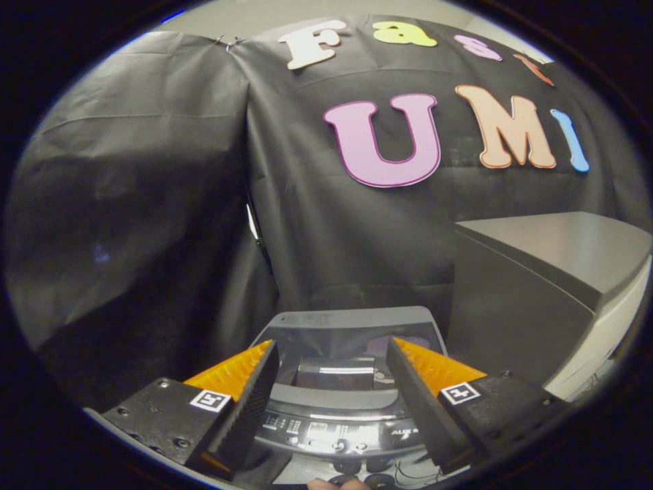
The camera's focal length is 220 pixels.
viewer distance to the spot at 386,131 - 29.7 centimetres.
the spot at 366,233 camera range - 34.1 centimetres.
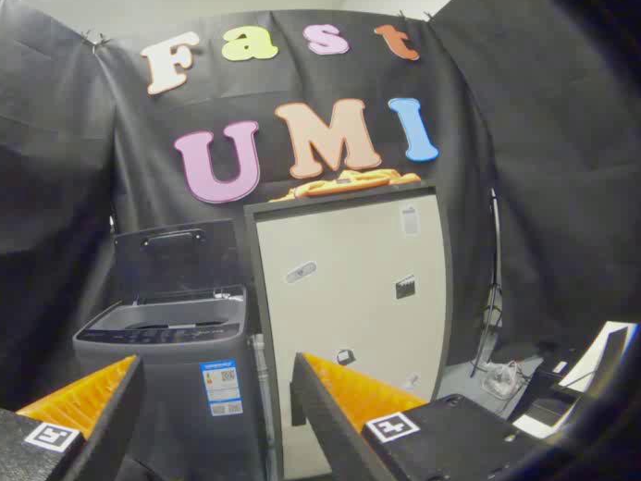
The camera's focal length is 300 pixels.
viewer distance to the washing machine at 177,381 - 40.9 centimetres.
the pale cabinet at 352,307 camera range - 48.1 centimetres.
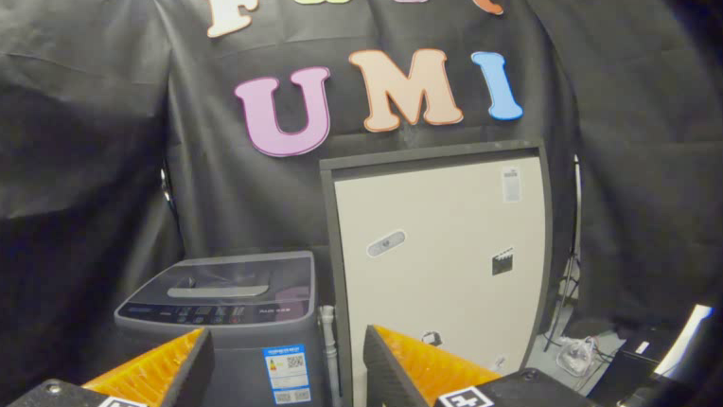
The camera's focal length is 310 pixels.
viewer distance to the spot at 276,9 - 62.5 centimetres.
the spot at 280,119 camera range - 64.3 centimetres.
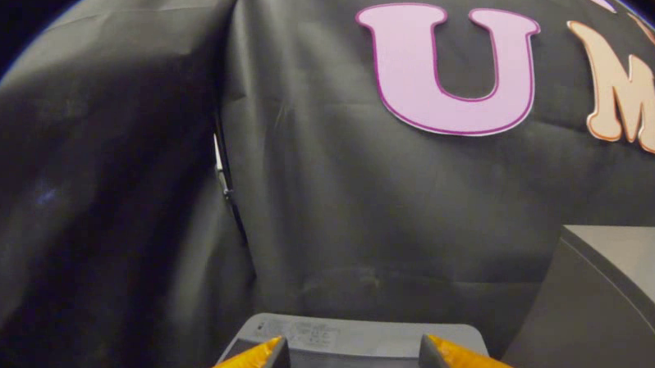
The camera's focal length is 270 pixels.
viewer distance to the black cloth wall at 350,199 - 31.1 centimetres.
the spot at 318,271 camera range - 33.8 centimetres.
